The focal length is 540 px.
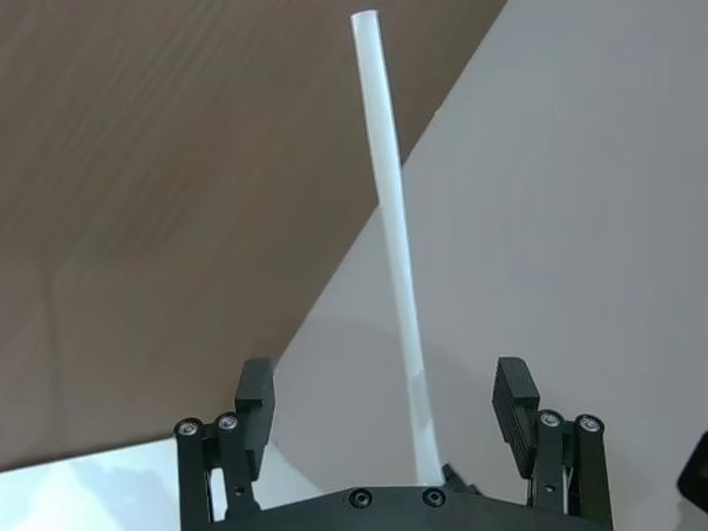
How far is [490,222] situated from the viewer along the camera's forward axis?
0.692 m

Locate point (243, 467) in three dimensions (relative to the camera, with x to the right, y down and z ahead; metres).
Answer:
(-0.031, 0.057, 0.151)

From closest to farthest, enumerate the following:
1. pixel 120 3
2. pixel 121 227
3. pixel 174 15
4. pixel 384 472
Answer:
pixel 120 3, pixel 174 15, pixel 121 227, pixel 384 472

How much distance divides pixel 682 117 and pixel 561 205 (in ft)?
0.542

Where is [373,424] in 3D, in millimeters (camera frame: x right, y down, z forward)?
(27, 213, 724)

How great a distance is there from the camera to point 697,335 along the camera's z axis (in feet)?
1.887

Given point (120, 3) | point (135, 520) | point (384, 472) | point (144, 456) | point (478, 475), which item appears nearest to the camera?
point (120, 3)

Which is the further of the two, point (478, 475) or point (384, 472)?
point (384, 472)

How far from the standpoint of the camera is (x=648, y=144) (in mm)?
624

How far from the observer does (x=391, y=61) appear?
23.42 inches

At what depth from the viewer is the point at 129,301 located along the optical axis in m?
0.469

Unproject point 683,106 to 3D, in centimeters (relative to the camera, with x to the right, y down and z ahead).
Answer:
(38.3, -18.5, 61.3)

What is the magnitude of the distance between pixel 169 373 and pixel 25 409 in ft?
0.528

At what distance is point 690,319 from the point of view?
580 millimetres

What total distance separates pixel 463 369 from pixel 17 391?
47.8 centimetres

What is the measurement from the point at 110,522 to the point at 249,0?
44.6cm

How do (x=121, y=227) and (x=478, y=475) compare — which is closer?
(x=121, y=227)

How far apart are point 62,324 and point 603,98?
0.633 m

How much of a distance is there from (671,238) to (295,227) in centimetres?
42.9

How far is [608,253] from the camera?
62.6 cm

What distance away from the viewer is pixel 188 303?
21.33 inches

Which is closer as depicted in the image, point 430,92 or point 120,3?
point 120,3

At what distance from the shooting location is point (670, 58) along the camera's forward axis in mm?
627
